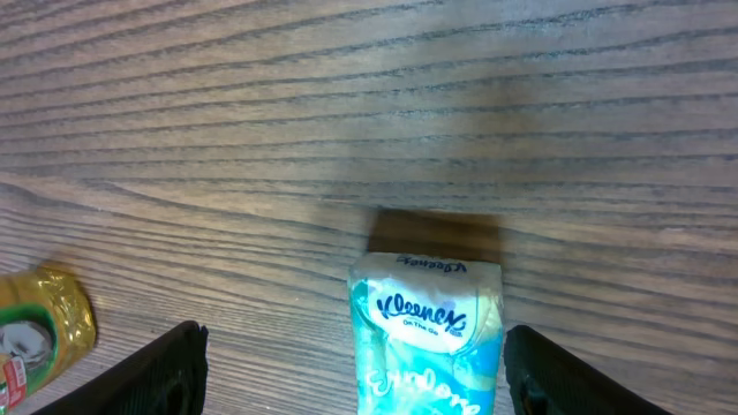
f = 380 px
> To bring the tissue pack at 429,336 into the middle of the view after focusing on the bottle at 35,329, should I tell the operator to pan left or right?
Right.
> If this photo were cut into a left photo and a right photo, which one, right or left, would the bottle at 35,329 mostly fit into?
Left.
